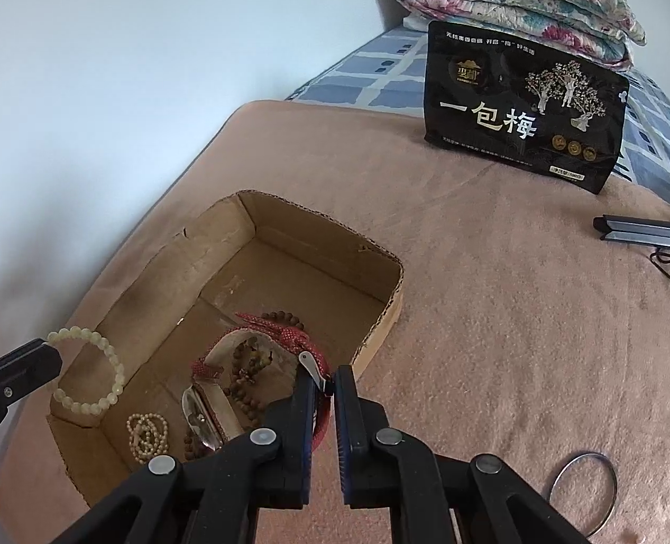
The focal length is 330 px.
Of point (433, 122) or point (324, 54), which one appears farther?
point (324, 54)

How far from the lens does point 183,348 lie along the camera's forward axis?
0.822ft

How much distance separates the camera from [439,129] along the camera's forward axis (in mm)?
340

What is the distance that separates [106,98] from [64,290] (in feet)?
0.792

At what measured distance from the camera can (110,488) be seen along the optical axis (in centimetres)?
15.5

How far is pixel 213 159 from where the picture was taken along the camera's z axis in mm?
412

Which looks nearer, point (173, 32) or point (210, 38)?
point (173, 32)

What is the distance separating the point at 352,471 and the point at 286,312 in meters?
0.190

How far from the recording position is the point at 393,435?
0.260ft

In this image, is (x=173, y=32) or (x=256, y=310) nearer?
(x=256, y=310)

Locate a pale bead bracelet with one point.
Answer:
[91, 370]

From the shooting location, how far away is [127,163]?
1.102ft

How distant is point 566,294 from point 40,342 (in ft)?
1.237

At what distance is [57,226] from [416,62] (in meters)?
0.718

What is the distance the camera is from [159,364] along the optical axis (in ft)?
0.801

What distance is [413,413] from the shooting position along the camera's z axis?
20.4cm

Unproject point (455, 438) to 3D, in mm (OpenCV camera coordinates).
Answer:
(82, 110, 188)

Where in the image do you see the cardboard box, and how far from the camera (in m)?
[384, 312], 0.181 m

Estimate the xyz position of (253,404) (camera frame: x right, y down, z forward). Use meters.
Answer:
(-0.058, 0.094, 0.213)
